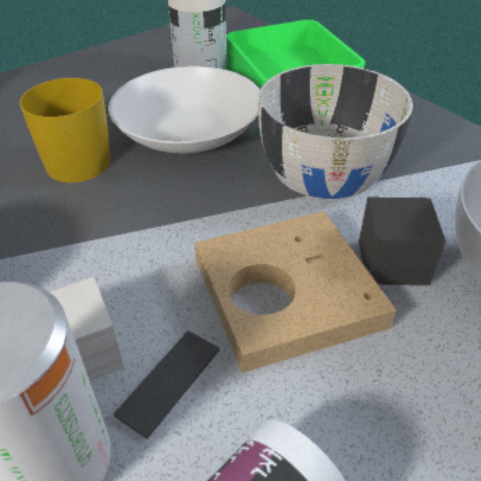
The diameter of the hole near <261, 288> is 4.7 cm.
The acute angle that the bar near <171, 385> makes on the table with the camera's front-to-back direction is 33 degrees.
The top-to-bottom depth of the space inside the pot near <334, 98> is 6.7 cm.
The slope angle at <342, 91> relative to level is 84 degrees.
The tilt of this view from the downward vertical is 47 degrees.
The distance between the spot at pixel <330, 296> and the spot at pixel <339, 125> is 23.2 cm.
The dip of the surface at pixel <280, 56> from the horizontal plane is 2 degrees.
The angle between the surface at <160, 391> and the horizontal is 0 degrees.
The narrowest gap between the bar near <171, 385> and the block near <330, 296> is 0.8 cm.
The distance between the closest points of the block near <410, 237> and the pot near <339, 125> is 4.1 cm.
